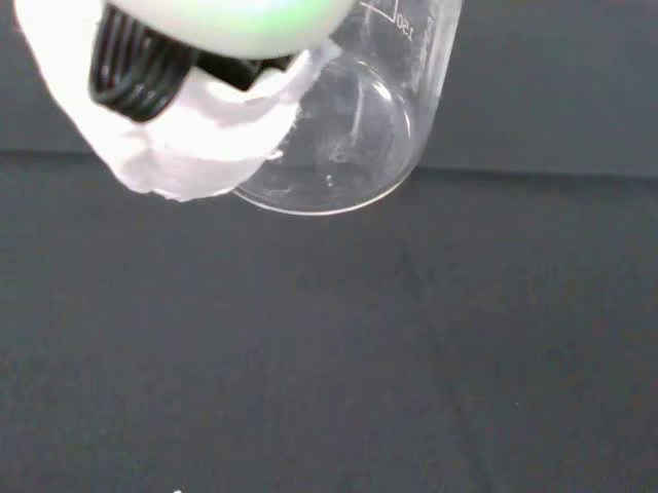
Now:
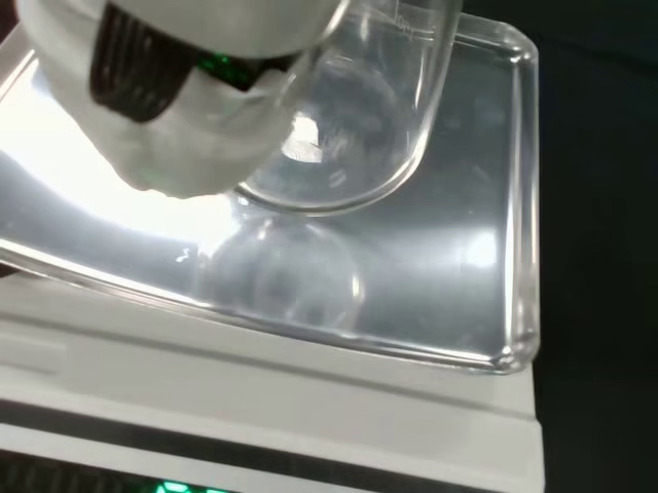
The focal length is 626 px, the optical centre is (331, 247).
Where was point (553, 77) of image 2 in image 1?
out of view
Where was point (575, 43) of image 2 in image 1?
out of view
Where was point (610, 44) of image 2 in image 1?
[6, 141]
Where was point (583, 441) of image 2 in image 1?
out of view
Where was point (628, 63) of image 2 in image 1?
[25, 159]
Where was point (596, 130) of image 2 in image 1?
out of view
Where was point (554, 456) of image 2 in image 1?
out of view
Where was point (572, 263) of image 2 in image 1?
out of view
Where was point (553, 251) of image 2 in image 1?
out of view
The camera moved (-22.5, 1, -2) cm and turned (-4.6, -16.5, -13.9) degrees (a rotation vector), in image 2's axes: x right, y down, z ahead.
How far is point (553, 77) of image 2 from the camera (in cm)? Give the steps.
In image 1: out of view, so can't triangulate
Depth by eye ≈ 36.8 cm
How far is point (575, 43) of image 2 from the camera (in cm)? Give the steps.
In image 1: out of view, so can't triangulate
Depth by eye ≈ 39.0 cm
